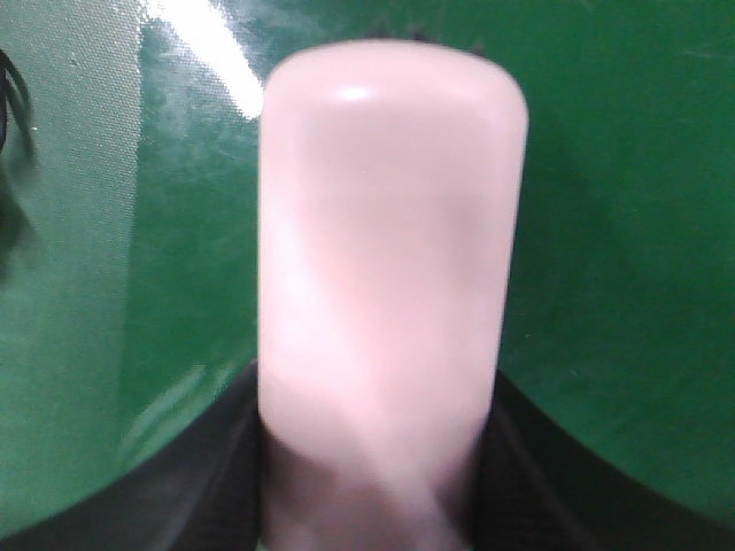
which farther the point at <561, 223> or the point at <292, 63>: point at <561, 223>
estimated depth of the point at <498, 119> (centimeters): 8.2
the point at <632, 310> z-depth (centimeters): 22.6
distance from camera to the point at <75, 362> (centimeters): 24.2
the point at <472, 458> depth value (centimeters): 9.8
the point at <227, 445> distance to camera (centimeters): 8.2
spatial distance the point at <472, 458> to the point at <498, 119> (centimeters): 5.7
